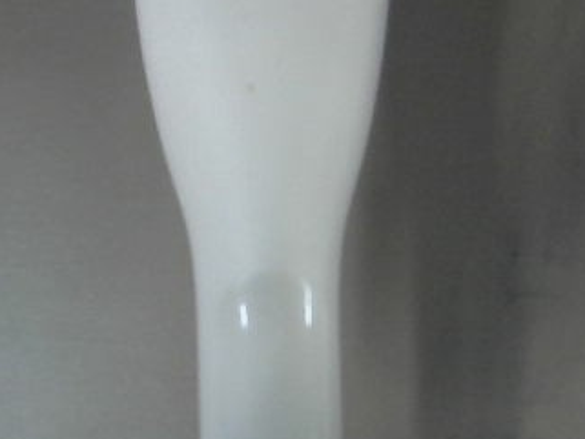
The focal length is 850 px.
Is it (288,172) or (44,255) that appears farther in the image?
(44,255)

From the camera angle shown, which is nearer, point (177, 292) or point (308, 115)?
point (308, 115)

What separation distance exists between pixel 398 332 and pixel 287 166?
111 millimetres

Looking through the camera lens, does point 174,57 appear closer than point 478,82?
Yes

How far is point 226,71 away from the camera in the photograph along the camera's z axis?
0.429ft

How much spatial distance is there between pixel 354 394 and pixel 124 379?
2.52 inches

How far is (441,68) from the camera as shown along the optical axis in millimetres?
218

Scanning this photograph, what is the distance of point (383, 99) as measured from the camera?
21.9cm

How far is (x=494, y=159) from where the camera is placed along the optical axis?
0.732 ft

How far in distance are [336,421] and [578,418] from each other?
12.7 cm

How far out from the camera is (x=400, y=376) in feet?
0.768

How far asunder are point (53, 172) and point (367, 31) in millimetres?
110

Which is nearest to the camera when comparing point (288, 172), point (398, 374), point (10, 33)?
point (288, 172)

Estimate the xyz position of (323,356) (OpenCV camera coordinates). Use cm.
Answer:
(0.5, 2.2, 13.4)

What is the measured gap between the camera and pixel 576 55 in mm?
219

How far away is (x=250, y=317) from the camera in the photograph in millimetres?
131

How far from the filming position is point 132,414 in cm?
23.3

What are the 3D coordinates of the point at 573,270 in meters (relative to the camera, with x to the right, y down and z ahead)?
(0.073, 0.014, 0.230)

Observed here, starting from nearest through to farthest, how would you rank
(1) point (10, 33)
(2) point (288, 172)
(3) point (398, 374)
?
(2) point (288, 172), (1) point (10, 33), (3) point (398, 374)

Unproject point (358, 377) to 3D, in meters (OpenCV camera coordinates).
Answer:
(0.018, 0.044, 0.234)

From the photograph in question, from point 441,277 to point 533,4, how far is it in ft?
0.233

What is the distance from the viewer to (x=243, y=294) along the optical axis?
131 mm
